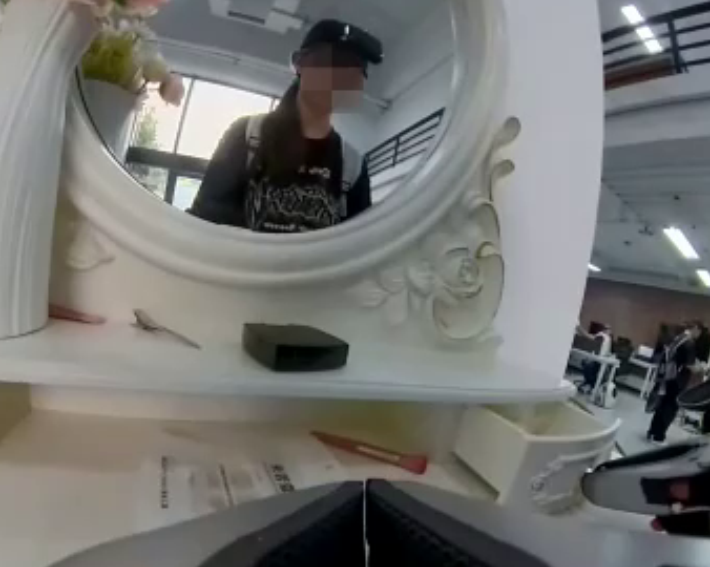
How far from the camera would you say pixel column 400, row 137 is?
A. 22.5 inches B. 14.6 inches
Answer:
B
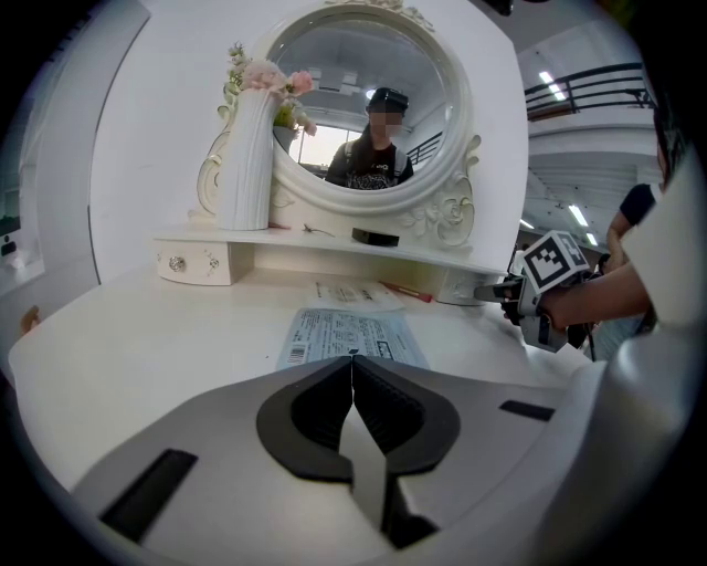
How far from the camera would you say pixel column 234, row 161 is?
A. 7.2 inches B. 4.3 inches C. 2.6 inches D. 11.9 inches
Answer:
A
